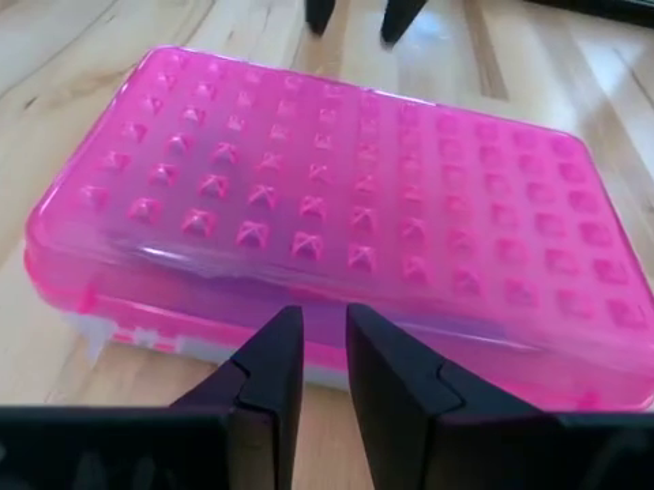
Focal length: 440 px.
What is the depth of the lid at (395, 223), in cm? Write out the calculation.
Real size ≈ 19.6 cm
Edge pixels: (69, 160), (639, 270)
Size in pixels = √((639 - 69)² + (270 - 160)²) = 581 px
Distance = focal length · real size / size in pixels = 440 · 19.6 / 581 = 14.8 cm
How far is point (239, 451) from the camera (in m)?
0.04
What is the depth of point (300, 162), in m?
0.16
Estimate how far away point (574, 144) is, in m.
0.19
